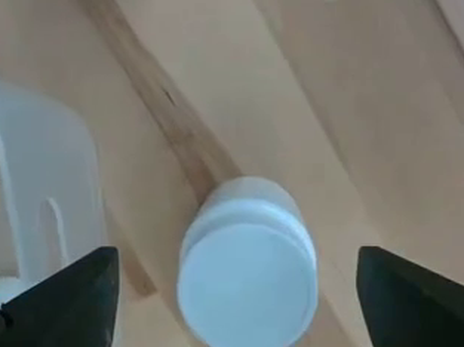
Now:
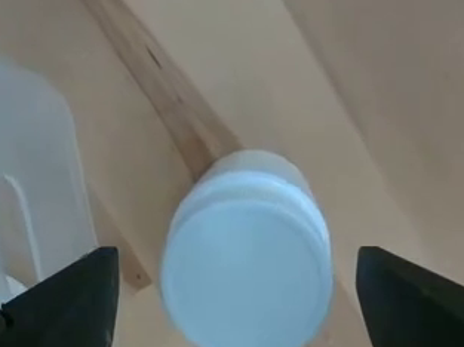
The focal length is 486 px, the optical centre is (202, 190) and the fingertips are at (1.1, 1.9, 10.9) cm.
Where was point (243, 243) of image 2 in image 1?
[246, 259]
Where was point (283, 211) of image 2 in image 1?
[278, 233]
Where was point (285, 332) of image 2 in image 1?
[276, 333]
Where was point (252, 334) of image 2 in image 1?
[251, 333]
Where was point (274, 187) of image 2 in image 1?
[271, 213]
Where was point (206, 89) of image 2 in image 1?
[214, 125]
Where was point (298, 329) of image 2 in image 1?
[287, 333]
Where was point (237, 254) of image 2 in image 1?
[241, 268]
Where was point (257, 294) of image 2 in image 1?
[255, 301]
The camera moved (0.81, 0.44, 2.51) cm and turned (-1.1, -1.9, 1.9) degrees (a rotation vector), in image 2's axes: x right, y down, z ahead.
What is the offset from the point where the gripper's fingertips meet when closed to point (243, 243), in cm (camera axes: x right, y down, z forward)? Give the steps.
Same point in image 1: (246, 259)
Lens distortion: small
Without the rotation = (246, 259) rotated by (1.1, 1.9, -1.9) degrees = (264, 248)
Disparity in x = 264 - 243 = 21 px
Pixels from centre = 264 - 202 = 62 px
Depth = (focal length × move right - pixels from centre × move ahead) / disparity = (486 × 0.81 - 62 × 2.51) / 21 = (393.66 - 155.62) / 21 = 238.04 / 21 = 11.3 cm
Right of the camera = (x - centre x) × depth / focal length = (243 - 202) × 11.3 / 486 = 1.0 cm
Down from the camera = (y - centre y) × depth / focal length = (243 - 190) × 11.3 / 486 = 1.2 cm
From the fingertips = (right, down, depth) - fingertips = (1.0, 1.2, 11.3) - (1.1, 1.9, 10.9) = (-0.1, -0.7, 0.4) cm
Would closing now pinch that exact spot? maybe
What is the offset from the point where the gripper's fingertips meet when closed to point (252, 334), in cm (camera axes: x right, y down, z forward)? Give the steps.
Same point in image 1: (251, 333)
Lens distortion: small
Without the rotation = (251, 333) rotated by (1.1, 1.9, -1.9) degrees = (272, 322)
Disparity in x = 272 - 252 = 20 px
Pixels from centre = 272 - 202 = 70 px
Depth = (focal length × move right - pixels from centre × move ahead) / disparity = (486 × 0.81 - 70 × 2.51) / 20 = (393.66 - 175.7) / 20 = 217.96 / 20 = 10.9 cm
Right of the camera = (x - centre x) × depth / focal length = (252 - 202) × 10.9 / 486 = 1.1 cm
Down from the camera = (y - centre y) × depth / focal length = (334 - 190) × 10.9 / 486 = 3.2 cm
From the fingertips = (right, down, depth) - fingertips = (1.1, 3.2, 10.9) - (1.1, 1.9, 10.9) = (0.0, 1.3, 0.0) cm
Would closing now pinch that exact spot? maybe
